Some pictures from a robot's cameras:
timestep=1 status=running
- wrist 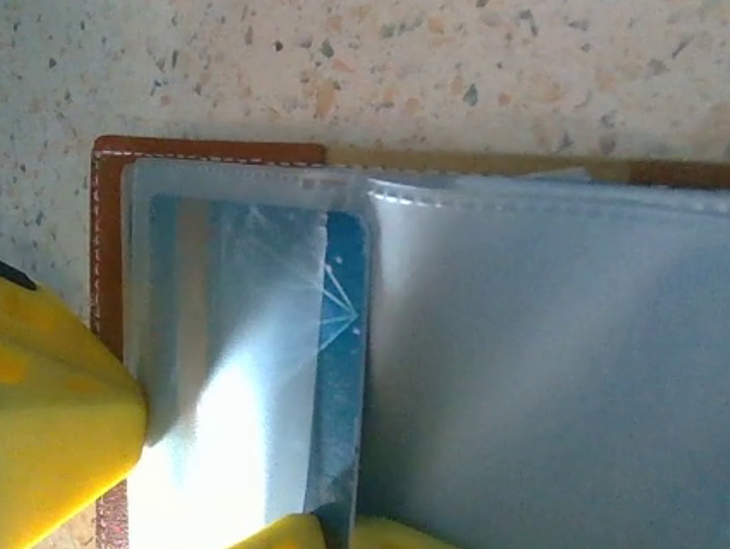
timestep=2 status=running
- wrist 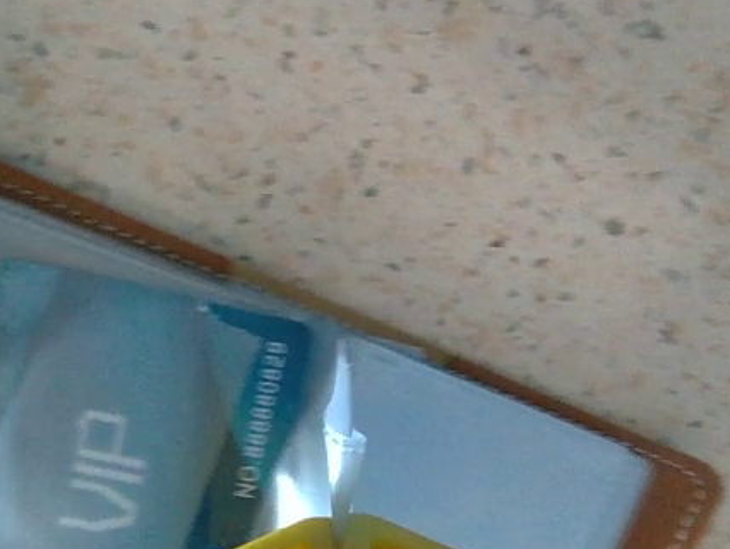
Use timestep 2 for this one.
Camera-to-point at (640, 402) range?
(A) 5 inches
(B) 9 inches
(A) 5 inches
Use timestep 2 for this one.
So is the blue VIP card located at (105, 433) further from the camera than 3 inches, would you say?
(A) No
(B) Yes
(B) Yes
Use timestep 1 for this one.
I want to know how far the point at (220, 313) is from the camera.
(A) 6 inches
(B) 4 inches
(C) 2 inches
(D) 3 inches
(B) 4 inches
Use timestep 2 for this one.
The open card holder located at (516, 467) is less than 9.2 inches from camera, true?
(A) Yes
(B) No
(A) Yes
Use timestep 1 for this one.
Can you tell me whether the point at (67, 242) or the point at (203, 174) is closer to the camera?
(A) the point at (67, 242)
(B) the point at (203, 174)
(B) the point at (203, 174)
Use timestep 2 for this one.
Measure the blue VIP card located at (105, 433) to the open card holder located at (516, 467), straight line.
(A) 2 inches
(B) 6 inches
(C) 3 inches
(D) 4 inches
(C) 3 inches
